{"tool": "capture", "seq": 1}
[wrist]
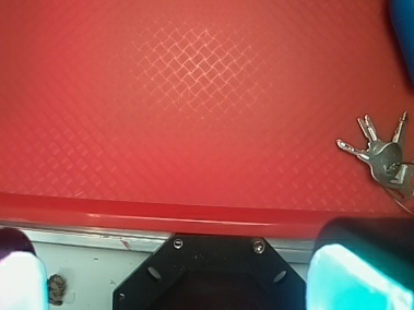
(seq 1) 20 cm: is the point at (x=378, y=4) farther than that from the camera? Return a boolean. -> True
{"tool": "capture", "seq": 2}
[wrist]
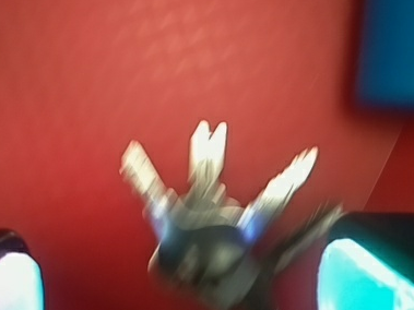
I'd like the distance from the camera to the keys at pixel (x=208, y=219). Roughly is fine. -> 13 cm
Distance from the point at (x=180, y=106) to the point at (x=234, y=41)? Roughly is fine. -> 3 cm
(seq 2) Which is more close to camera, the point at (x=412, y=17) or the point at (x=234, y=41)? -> The point at (x=412, y=17)
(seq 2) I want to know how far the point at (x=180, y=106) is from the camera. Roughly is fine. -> 12 cm
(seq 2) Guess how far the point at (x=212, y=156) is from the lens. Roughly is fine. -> 13 cm
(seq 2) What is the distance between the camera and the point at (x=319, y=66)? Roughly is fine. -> 13 cm
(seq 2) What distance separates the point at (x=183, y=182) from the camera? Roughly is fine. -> 13 cm
